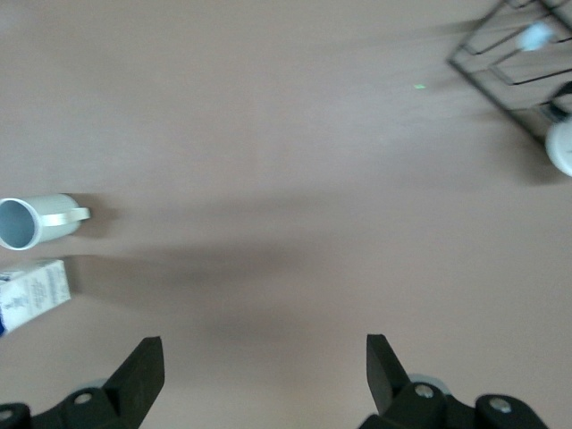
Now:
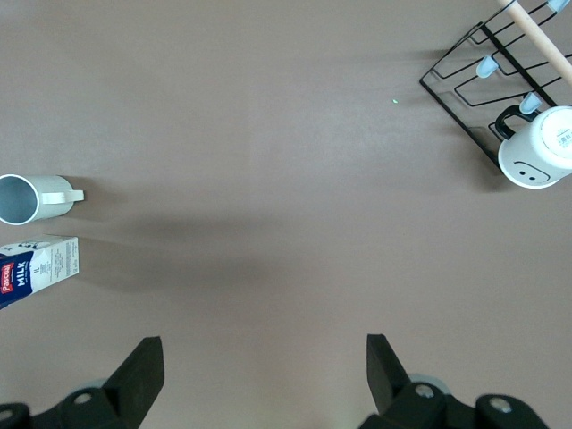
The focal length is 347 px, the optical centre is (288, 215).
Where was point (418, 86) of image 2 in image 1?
[447, 66]
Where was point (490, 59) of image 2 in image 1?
[537, 25]
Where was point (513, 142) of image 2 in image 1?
[566, 126]
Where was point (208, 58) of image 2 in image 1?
[205, 55]
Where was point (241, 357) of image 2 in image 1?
[263, 376]
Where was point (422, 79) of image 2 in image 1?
[451, 58]
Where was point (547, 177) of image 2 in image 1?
out of view
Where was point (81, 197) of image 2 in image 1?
[86, 215]
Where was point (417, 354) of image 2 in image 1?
[458, 370]
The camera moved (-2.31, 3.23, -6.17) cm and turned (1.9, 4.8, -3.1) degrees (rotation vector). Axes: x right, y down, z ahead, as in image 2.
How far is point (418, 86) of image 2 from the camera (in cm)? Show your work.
Match in image 1: (447, 66)
Lens distortion: small
With the camera's turn undone = (447, 66) rotated by (-1.9, -4.8, 3.1) degrees = (418, 92)
Parallax in y = 92 - 86 = 6 px, too small to triangulate
Estimated depth: about 58.1 cm
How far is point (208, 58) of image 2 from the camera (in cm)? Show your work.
Match in image 1: (205, 55)
Lens distortion: small
With the camera's turn undone = (205, 55) rotated by (-1.9, -4.8, 3.1) degrees = (184, 60)
Parallax in x = 184 - 208 = -24 px
Pixels from centre = 184 - 288 = -104 px
Depth = (focal length * move right - pixels from centre * move ahead) / parallax = (347 * (-2.31) - (-104) * (-6.17)) / (-24) = (-801.57 - 641.68) / (-24) = -1443.25 / (-24) = 60.1 cm
